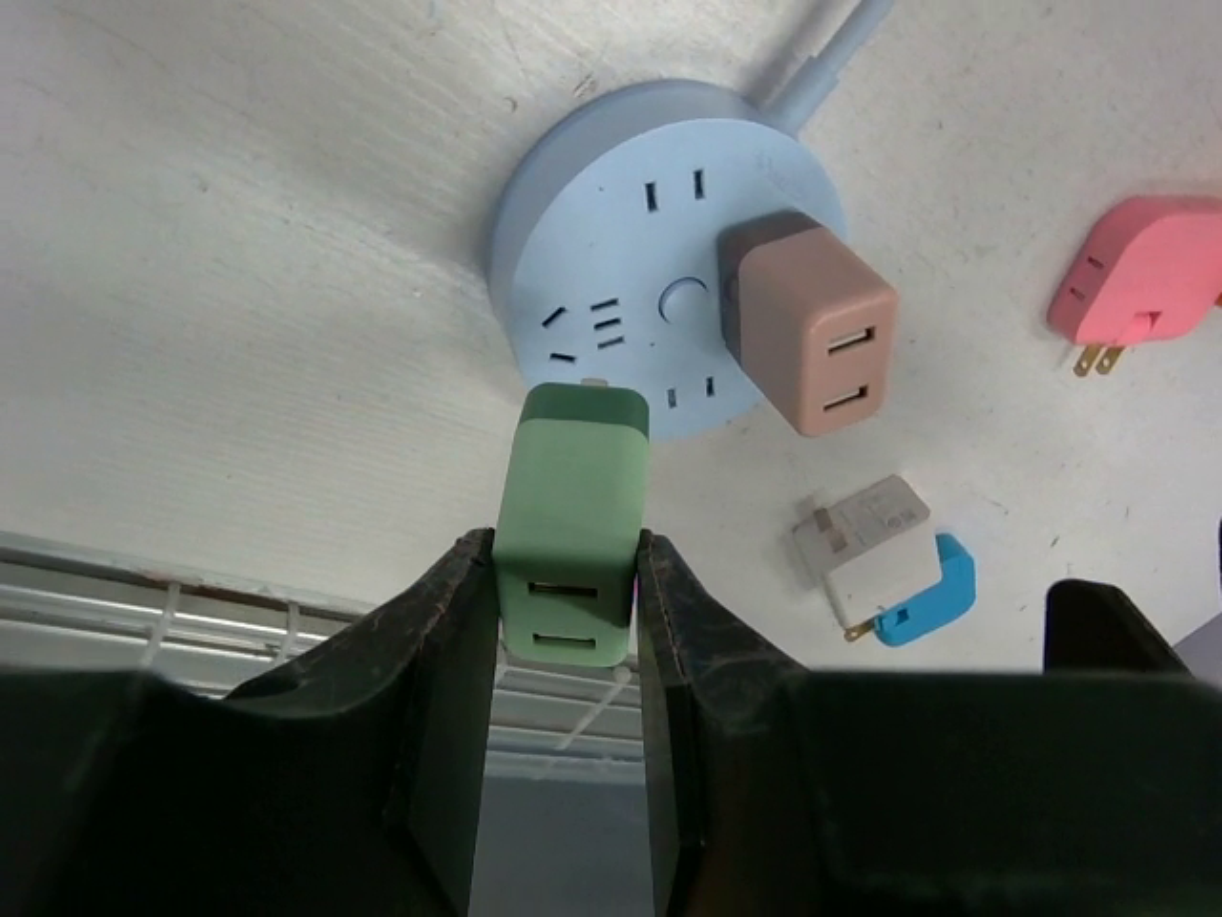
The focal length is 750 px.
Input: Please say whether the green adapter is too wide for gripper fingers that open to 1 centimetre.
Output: yep
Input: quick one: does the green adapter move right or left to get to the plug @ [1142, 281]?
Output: right
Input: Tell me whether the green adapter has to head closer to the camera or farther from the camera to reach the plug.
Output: farther
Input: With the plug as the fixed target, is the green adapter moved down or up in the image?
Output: up
